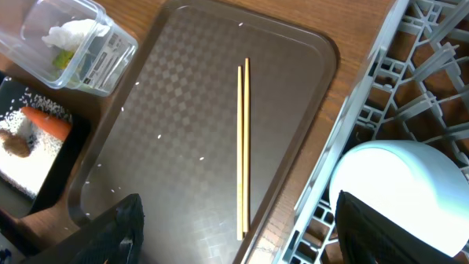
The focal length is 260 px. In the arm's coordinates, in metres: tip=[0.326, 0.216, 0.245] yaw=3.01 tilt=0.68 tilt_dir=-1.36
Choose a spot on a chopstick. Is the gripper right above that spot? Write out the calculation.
Chopstick: pixel (239, 67)
Spot straight below the gripper: (292, 187)
Offset right in the image ≈ -0.071 m
Offset up in the image ≈ 0.170 m
Image right, in the arm's axes = (cos(yaw), sin(yaw)) = (cos(3.01), sin(3.01)) = (-0.991, 0.131)
Image up, in the arm's axes = (-sin(yaw), cos(yaw)) = (-0.131, -0.991)
Move = offset right × image right + offset up × image up = -0.071 × (-0.991, 0.131) + 0.170 × (-0.131, -0.991) = (0.048, -0.178) m
Goal = tip + move = (0.326, 0.216) + (0.048, -0.178) = (0.374, 0.038) m
Distance to move = √(0.048² + (-0.178)²) = 0.184 m
Lined up (within 0.02 m)? 0.184 ≥ 0.02, so no
